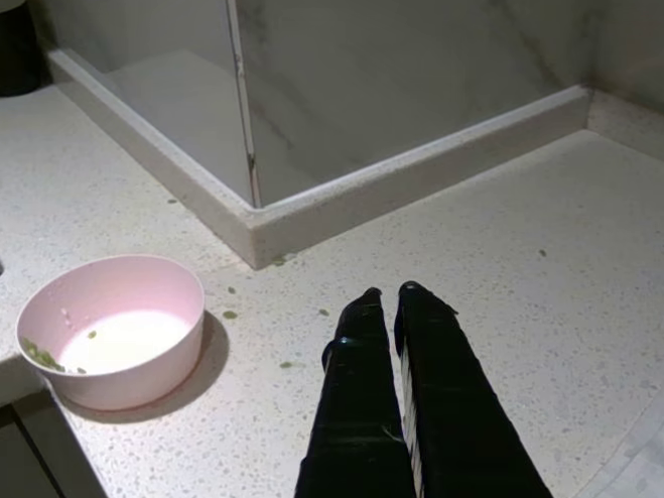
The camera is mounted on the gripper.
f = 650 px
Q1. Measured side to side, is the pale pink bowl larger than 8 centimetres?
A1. yep

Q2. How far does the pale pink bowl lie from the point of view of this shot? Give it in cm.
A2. around 48.0 centimetres

